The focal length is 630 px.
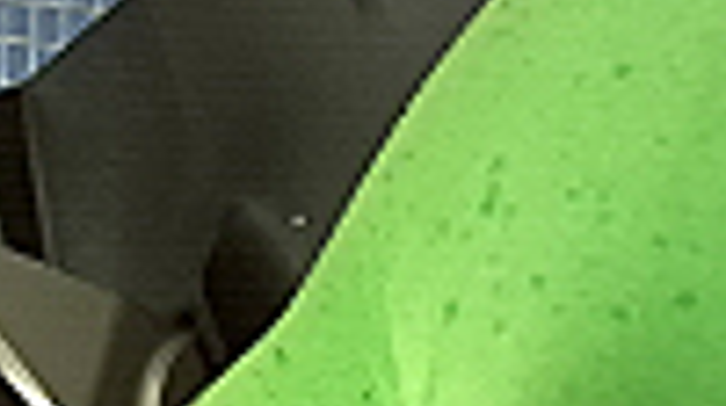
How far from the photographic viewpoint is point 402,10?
1.038ft

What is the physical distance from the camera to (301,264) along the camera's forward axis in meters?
0.340

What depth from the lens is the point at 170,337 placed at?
0.315 metres

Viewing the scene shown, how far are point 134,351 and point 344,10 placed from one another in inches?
7.78

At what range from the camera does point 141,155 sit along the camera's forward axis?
0.442 meters

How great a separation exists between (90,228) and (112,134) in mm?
69

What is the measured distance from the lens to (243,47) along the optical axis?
363 millimetres

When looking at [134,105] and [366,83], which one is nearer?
[366,83]

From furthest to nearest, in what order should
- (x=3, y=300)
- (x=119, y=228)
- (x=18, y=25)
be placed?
(x=18, y=25)
(x=119, y=228)
(x=3, y=300)

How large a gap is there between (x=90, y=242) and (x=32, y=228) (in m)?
0.058

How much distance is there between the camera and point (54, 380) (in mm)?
271

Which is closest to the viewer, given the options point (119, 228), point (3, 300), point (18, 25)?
point (3, 300)

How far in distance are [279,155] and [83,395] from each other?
0.153 metres

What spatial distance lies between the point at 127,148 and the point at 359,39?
0.682ft

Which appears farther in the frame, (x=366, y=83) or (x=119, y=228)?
(x=119, y=228)

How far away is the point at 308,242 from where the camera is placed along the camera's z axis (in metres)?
0.340

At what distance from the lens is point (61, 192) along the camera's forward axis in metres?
0.483

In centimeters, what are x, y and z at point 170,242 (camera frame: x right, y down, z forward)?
(-12.6, 2.7, 42.2)

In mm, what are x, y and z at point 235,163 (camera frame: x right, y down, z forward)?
(-71, -22, 365)

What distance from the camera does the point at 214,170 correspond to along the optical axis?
37.3cm

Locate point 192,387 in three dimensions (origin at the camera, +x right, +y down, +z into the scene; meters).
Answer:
(-0.083, 0.090, 0.308)

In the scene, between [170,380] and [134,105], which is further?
[134,105]
